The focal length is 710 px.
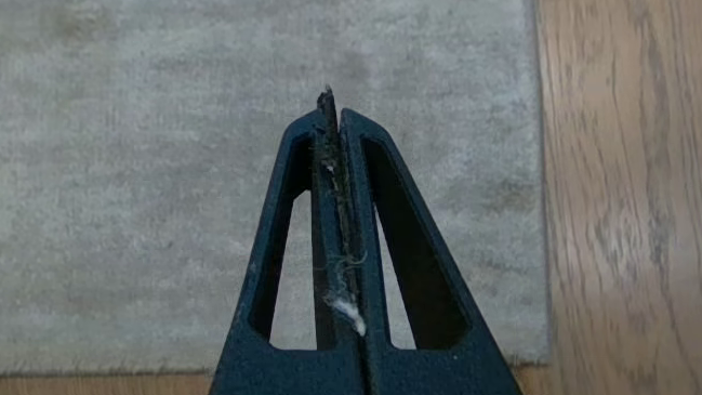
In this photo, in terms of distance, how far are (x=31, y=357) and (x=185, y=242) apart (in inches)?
6.95

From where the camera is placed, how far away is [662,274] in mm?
670

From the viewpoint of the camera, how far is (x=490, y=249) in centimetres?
64.8

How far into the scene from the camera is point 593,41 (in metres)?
0.693

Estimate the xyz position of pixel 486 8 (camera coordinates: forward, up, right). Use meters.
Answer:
(0.682, 0.182, 0.128)

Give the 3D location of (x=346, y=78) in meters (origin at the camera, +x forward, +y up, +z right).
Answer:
(0.655, 0.111, -0.006)

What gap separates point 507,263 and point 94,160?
39.4cm

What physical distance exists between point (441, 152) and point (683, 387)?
297 millimetres

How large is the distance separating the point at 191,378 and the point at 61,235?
7.13 inches

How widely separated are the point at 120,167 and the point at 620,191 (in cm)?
46.8

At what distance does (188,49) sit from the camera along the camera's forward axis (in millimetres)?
663

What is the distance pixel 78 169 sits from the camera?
0.643m

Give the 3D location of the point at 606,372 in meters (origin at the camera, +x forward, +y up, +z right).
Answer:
(0.657, -0.156, 0.225)

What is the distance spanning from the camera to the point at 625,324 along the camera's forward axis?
26.10 inches

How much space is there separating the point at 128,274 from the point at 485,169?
1.126ft

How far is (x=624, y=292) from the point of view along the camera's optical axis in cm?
66.6

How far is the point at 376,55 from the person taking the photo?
67.2 cm

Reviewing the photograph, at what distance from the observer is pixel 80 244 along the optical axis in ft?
2.082
